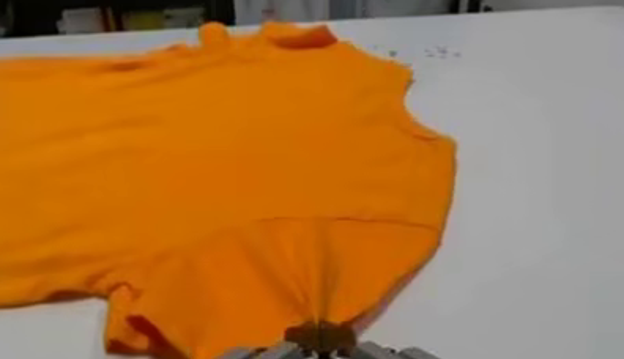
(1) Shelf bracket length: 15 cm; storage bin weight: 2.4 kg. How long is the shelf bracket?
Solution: The shelf bracket is 15 cm long.
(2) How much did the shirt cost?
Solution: Can't tell from the photo.
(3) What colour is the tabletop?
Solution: White or light grey
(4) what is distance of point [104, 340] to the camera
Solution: approx. 0.24 m
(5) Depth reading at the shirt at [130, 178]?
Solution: approx. 0.38 m
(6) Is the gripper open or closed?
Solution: Closed
